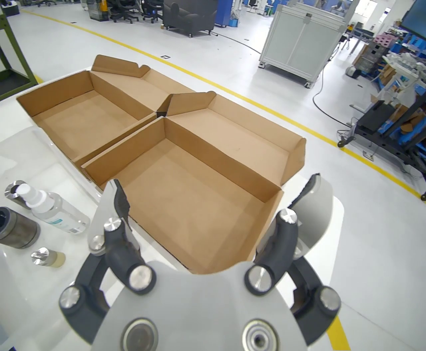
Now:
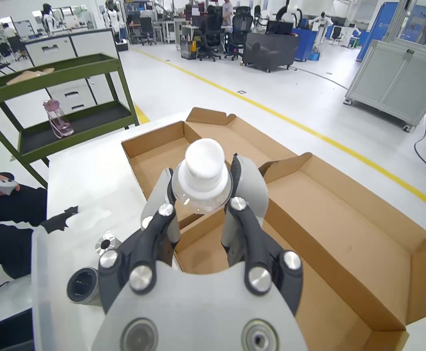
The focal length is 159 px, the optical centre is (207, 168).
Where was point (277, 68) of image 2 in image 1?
[199, 33]
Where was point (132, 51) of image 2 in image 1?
[25, 13]
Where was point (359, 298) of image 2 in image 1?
[248, 179]
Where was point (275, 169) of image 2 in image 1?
[178, 100]
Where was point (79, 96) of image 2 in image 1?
out of view
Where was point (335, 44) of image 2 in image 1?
[252, 11]
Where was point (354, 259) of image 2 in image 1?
[241, 154]
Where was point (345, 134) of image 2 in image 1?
[261, 93]
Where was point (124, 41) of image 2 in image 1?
[13, 3]
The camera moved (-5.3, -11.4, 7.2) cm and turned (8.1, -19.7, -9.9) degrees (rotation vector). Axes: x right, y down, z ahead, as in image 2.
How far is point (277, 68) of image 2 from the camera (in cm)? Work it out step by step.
In image 1: (199, 33)
Lens distortion: too large to triangulate
Estimated depth ≈ 300.5 cm
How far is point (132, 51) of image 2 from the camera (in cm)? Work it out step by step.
In image 1: (25, 13)
Lens distortion: too large to triangulate
Estimated depth ≈ 473.6 cm
